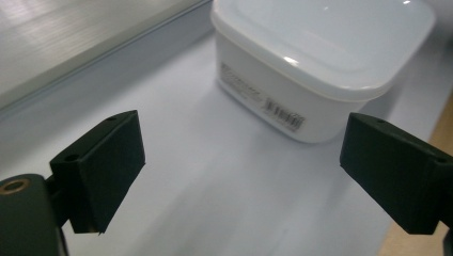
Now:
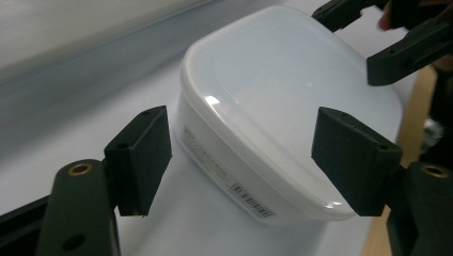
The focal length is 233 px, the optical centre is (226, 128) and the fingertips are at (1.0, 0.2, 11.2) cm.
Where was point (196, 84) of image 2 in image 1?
[224, 17]
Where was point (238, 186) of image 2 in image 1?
[270, 101]
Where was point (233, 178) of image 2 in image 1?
[265, 95]
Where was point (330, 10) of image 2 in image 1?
out of view
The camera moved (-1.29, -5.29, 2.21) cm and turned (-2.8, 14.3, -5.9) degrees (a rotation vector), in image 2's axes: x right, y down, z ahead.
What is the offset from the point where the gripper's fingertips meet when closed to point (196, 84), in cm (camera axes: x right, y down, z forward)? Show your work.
Same point in image 1: (224, 17)
Lens distortion: small
Corrected for the turn = (224, 17) rotated by (2.8, -14.3, 5.9) degrees = (177, -3)
Parallax in y = -3 - 84 = -87 px
Pixels from centre = -3 - 128 = -131 px
Depth = (focal length × move down - pixels from centre × move ahead) / parallax = (233 × (-5.29) - (-131) × 2.21) / (-87) = (-1232.57 - (-289.51)) / (-87) = -943.06 / (-87) = 10.8 cm
Right of the camera = (x - centre x) × depth / focal length = (196 - 226) × 10.8 / 233 = -1.4 cm
Down from the camera = (y - centre y) × depth / focal length = (84 - 128) × 10.8 / 233 = -2.0 cm
Offset = (right, down, depth) - fingertips = (-1.4, -2.0, 10.8) - (1.0, 0.2, 11.2) = (-2.4, -2.2, -0.4) cm
Is that point where the fingertips would close? no
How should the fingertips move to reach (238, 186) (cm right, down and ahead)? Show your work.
Same point in image 1: (270, 101)
Lens distortion: small
Corrected for the turn = (270, 101) rotated by (2.8, -14.3, 5.9) degrees = (215, 92)
Parallax in y = 92 - 186 = -94 px
Pixels from centre = 92 - 128 = -36 px
Depth = (focal length × move down - pixels from centre × move ahead) / parallax = (233 × (-5.29) - (-36) × 2.21) / (-94) = (-1232.57 - (-79.56)) / (-94) = -1153.01 / (-94) = 12.3 cm
Right of the camera = (x - centre x) × depth / focal length = (238 - 226) × 12.3 / 233 = 0.6 cm
Down from the camera = (y - centre y) × depth / focal length = (186 - 128) × 12.3 / 233 = 3.1 cm
Offset = (right, down, depth) - fingertips = (0.6, 3.1, 12.3) - (1.0, 0.2, 11.2) = (-0.4, 2.9, 1.1) cm
Is that point where the fingertips would close? no
